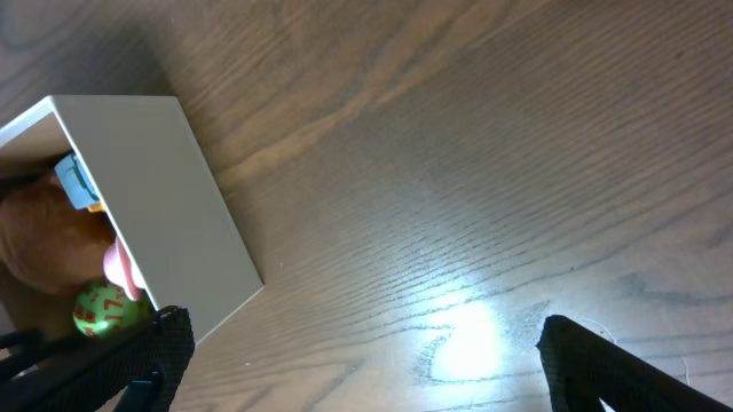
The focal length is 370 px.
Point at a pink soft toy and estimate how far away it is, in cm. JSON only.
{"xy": [123, 274], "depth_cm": 31.0}
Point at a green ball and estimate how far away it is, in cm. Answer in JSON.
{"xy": [105, 313], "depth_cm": 32.6}
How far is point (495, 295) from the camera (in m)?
0.278
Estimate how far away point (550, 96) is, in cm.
23.5
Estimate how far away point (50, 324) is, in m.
0.336
